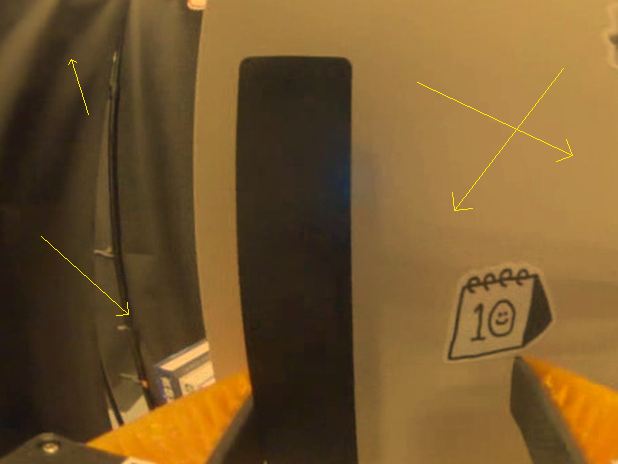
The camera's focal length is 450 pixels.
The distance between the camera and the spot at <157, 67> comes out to 0.795 m.
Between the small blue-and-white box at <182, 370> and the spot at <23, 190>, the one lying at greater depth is the spot at <23, 190>.
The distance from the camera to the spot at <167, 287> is 0.848 m.
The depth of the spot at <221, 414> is 0.119 m.
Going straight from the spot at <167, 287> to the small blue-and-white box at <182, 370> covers 0.310 m.
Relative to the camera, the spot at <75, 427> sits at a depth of 0.809 m.
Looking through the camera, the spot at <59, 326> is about 0.769 m away.
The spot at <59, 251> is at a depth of 0.760 m.
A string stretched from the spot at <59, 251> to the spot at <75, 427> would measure 0.456 m.
